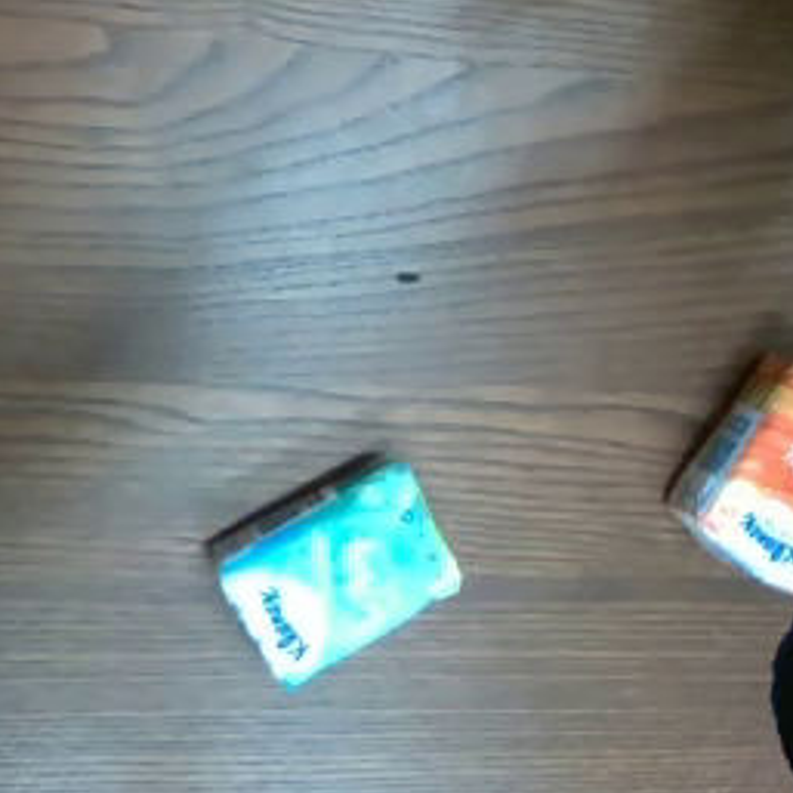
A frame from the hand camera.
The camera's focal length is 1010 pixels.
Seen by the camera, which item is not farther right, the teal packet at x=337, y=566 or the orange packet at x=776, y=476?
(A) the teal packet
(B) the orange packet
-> (A)
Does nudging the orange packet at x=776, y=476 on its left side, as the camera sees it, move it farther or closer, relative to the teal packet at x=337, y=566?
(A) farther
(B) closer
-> (A)
